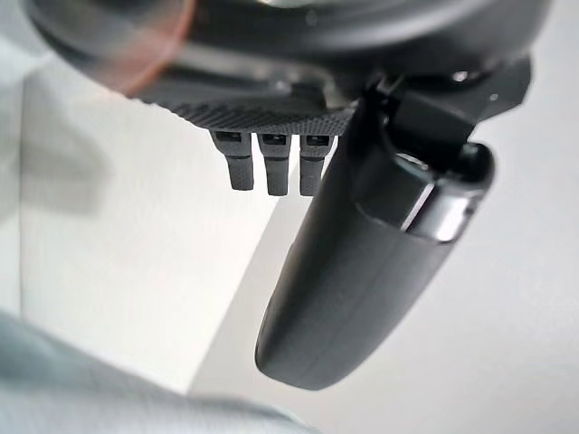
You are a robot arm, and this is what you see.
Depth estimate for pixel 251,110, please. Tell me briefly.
The depth is 72 mm.

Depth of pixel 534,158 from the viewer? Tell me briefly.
The camera is 447 mm from pixel 534,158.

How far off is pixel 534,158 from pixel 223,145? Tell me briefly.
I get 522 mm.

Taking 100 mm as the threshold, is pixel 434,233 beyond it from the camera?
no

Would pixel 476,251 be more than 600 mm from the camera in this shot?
no

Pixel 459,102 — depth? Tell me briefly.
Roughly 50 mm from the viewpoint.

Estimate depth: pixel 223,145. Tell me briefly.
142 mm or so.

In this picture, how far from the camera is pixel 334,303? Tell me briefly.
Around 71 mm.

